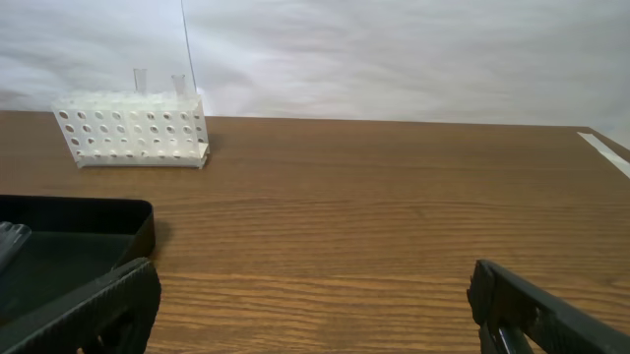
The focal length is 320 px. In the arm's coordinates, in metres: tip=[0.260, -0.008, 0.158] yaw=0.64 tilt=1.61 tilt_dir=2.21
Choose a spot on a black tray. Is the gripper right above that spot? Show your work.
Black tray: at (93, 234)
Where the gripper would land: below the picture
Error right in the picture ≈ -0.244 m
Error up in the picture ≈ 0.174 m
Picture right, in the arm's axes = (cos(yaw), sin(yaw)) = (cos(0.64), sin(0.64)) = (0.802, 0.597)
Picture up, in the arm's axes = (-sin(yaw), cos(yaw)) = (-0.597, 0.802)
Move = error right · picture right + error up · picture up = -0.244 · (0.802, 0.597) + 0.174 · (-0.597, 0.802) = (-0.300, -0.006) m
Target = tip + move = (0.260, -0.008) + (-0.300, -0.006) = (-0.040, -0.014) m
Length of the move = √((-0.300)² + (-0.006)²) = 0.300 m
Lined up (within 0.02 m)? 0.300 ≥ 0.02, so no
